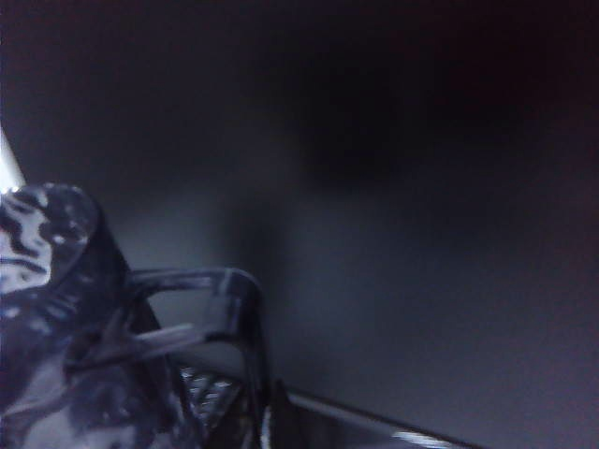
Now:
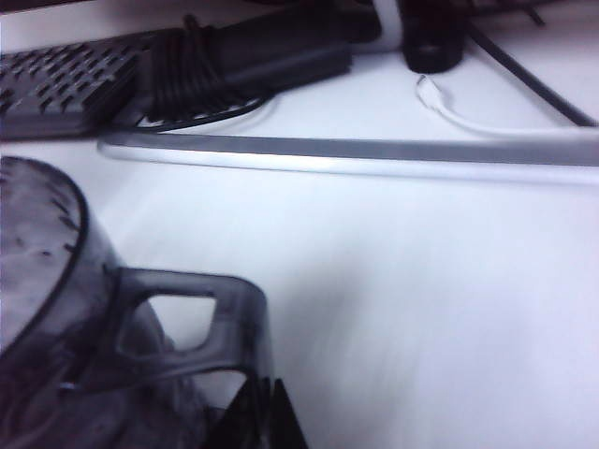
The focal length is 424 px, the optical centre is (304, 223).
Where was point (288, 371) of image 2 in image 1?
out of view
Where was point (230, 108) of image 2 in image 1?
out of view
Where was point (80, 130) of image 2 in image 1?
out of view
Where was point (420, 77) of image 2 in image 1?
out of view
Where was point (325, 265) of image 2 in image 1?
out of view
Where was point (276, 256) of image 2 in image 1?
out of view
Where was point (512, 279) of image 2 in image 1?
out of view
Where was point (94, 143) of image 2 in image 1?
out of view
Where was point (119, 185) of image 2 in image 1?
out of view
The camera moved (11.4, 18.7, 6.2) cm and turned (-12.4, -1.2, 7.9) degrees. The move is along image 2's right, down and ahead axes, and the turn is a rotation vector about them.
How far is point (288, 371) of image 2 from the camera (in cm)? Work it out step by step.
In image 1: out of view, so can't triangulate
Depth ≈ 15.5 cm
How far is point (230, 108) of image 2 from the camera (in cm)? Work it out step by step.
In image 1: out of view, so can't triangulate
Depth ≈ 29.2 cm
